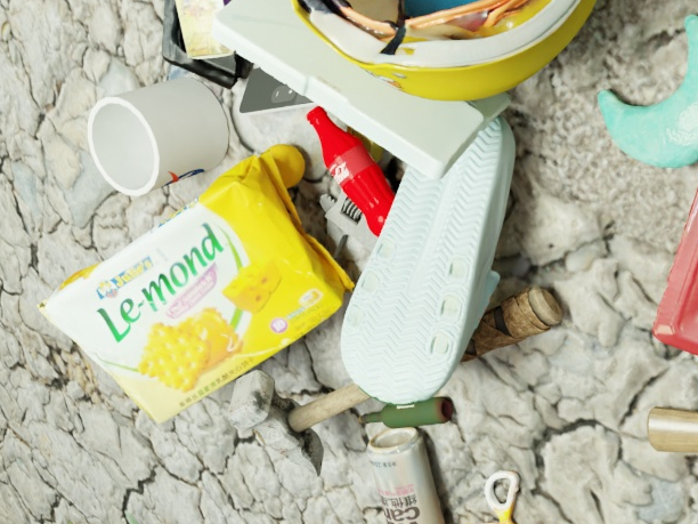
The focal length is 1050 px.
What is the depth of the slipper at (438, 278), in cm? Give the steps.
Opposite edges: (500, 117), (378, 401)
Actual size across the view ≈ 24.3 cm
Apparent size = sqrt((500 - 378)^2 + (401 - 117)^2) = 309 px
Distance = focal length * actual size / apparent size = 1050 * 24.3 / 309 = 82.6 cm
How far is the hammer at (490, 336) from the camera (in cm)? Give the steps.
Opposite edges: (228, 420), (562, 319)
Actual size across the view ≈ 30.1 cm
Apparent size = sqrt((562 - 228)^2 + (420 - 319)^2) = 349 px
Distance = focal length * actual size / apparent size = 1050 * 30.1 / 349 = 90.6 cm
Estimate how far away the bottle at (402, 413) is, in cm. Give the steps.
Opposite edges: (360, 422), (454, 408)
Actual size across the view ≈ 8.8 cm
Apparent size = sqrt((454 - 360)^2 + (422 - 408)^2) = 95 px
Distance = focal length * actual size / apparent size = 1050 * 8.8 / 95 = 97.3 cm
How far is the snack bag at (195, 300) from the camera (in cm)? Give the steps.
Opposite edges: (56, 327), (305, 159)
Actual size across the view ≈ 26.7 cm
Apparent size = sqrt((305 - 56)^2 + (327 - 159)^2) = 300 px
Distance = focal length * actual size / apparent size = 1050 * 26.7 / 300 = 93.5 cm
